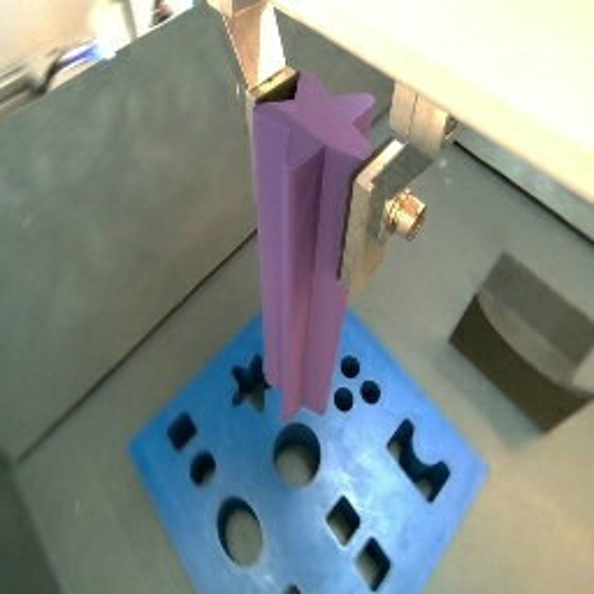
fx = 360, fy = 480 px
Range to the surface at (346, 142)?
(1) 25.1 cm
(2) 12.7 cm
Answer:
(2) 12.7 cm
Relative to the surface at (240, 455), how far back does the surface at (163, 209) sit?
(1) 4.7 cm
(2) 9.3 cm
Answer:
(2) 9.3 cm
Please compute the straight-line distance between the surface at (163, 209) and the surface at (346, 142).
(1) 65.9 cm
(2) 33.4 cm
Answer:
(2) 33.4 cm
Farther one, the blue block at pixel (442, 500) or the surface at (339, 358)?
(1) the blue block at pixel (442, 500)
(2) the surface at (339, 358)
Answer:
(2) the surface at (339, 358)
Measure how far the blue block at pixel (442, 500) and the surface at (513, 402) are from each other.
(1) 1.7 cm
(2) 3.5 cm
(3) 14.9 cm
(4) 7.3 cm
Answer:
(3) 14.9 cm
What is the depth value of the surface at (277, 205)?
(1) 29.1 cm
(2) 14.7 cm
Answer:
(2) 14.7 cm
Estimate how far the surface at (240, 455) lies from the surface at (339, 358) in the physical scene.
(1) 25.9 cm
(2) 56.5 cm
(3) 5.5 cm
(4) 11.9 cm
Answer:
(4) 11.9 cm
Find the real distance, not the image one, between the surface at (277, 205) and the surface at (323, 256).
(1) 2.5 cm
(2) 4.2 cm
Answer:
(1) 2.5 cm
